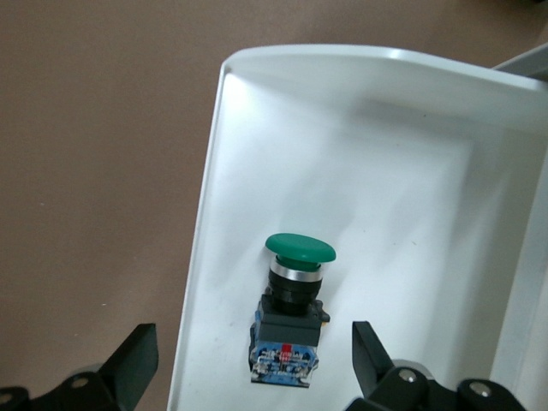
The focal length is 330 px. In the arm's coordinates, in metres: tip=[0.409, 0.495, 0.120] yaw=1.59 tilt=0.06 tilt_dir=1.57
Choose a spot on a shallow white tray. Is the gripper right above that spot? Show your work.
Shallow white tray: at (205, 214)
Going straight down, the gripper lands at: (253, 310)
Offset right in the image ≈ -0.027 m
Offset up in the image ≈ 0.053 m
Image right, in the arm's axes = (cos(yaw), sin(yaw)) = (cos(1.59), sin(1.59)) = (-0.019, 1.000)
Image up, in the arm's axes = (-sin(yaw), cos(yaw)) = (-1.000, -0.019)
Move = offset right × image right + offset up × image up = -0.027 × (-0.019, 1.000) + 0.053 × (-1.000, -0.019) = (-0.052, -0.028) m
New position = tip + move = (0.409, 0.495) + (-0.052, -0.028) = (0.357, 0.467) m
Length of the move = √((-0.052)² + (-0.028)²) = 0.059 m
Lined up (within 0.02 m)? 0.059 ≥ 0.02, so no
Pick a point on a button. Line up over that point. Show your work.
Button: at (294, 291)
Going straight down, the gripper lands at: (253, 310)
Offset right in the image ≈ 0.022 m
Offset up in the image ≈ 0.015 m
Image right, in the arm's axes = (cos(yaw), sin(yaw)) = (cos(1.59), sin(1.59)) = (-0.019, 1.000)
Image up, in the arm's axes = (-sin(yaw), cos(yaw)) = (-1.000, -0.019)
Move = offset right × image right + offset up × image up = 0.022 × (-0.019, 1.000) + 0.015 × (-1.000, -0.019) = (-0.015, 0.022) m
New position = tip + move = (0.409, 0.495) + (-0.015, 0.022) = (0.394, 0.517) m
Length of the move = √((-0.015)² + 0.022²) = 0.027 m
Lined up already (within 0.02 m)? 0.027 ≥ 0.02, so no
